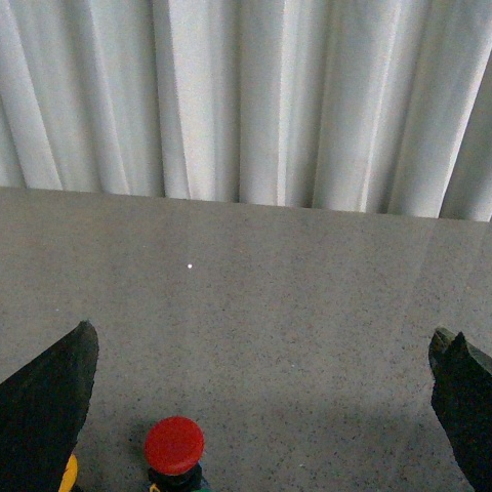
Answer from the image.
What's the distance to the red push button at [173, 446] from the camera position?
A: 13.9 cm
B: 46.3 cm
C: 25.4 cm
-> C
What planar nudge makes the fingers point straight at the red push button at [173, 446]?
A: left: 4.0 cm, down: 16.3 cm
B: right: 4.0 cm, up: 16.3 cm
C: right: 4.0 cm, down: 16.3 cm
D: left: 4.0 cm, up: 16.3 cm
-> A
